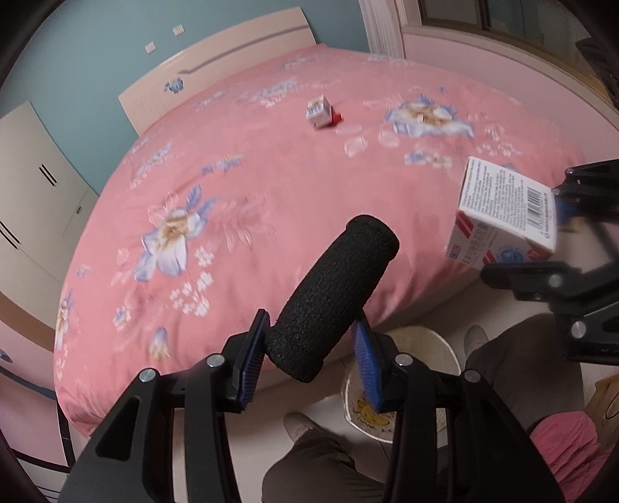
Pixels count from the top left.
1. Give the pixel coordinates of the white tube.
I can't spot any white tube.
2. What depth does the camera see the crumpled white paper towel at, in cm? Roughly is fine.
I don't see the crumpled white paper towel anywhere in the frame.
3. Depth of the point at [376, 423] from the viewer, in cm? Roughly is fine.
44 cm
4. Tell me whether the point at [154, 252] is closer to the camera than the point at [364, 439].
Yep
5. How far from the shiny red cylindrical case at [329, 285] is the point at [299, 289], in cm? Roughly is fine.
I'd need a view that shows the shiny red cylindrical case, and this one doesn't.
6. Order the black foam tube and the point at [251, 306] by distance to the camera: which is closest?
The black foam tube
